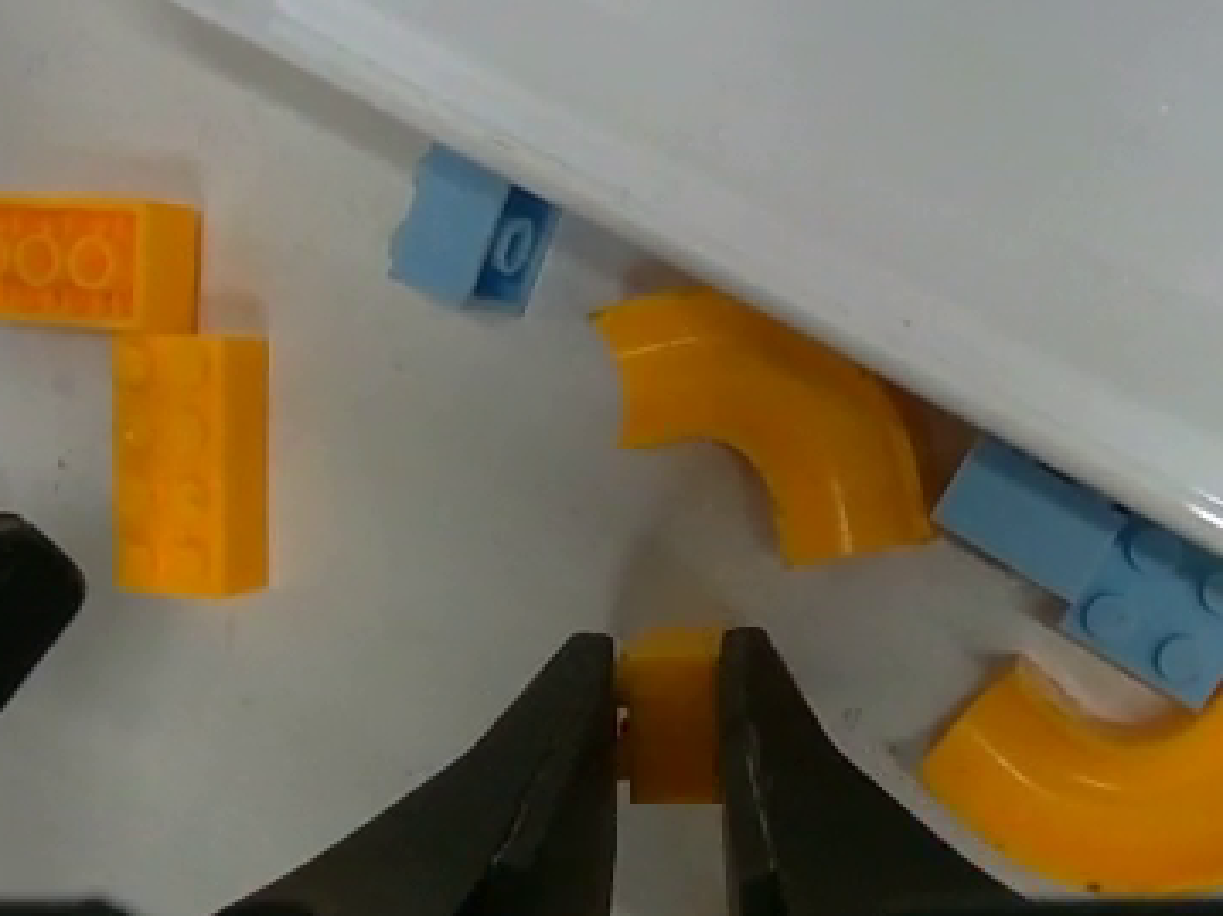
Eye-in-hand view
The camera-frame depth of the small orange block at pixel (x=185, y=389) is 16.0 cm.
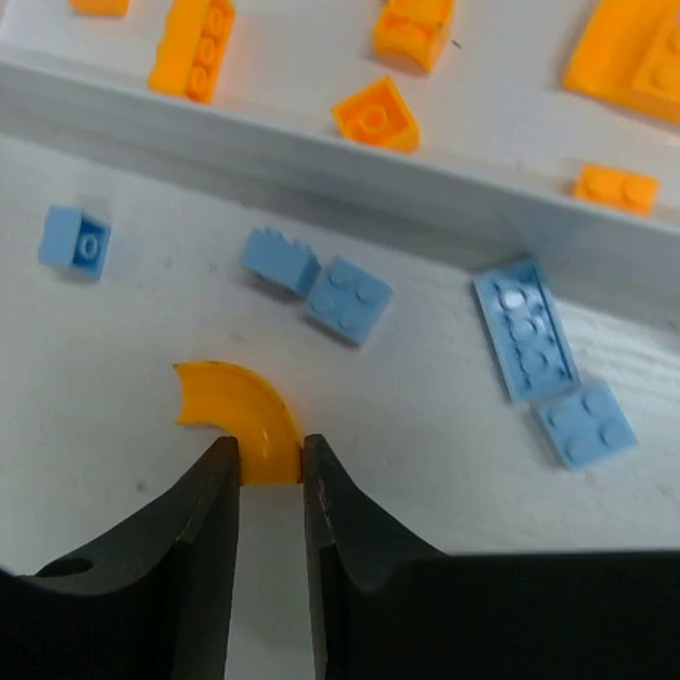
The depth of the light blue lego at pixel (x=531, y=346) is 14.3 cm.
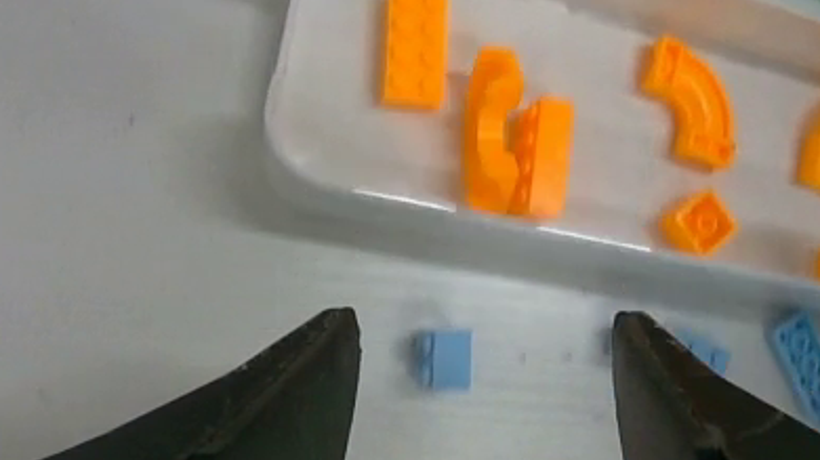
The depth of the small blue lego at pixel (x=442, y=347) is 20.9 cm.
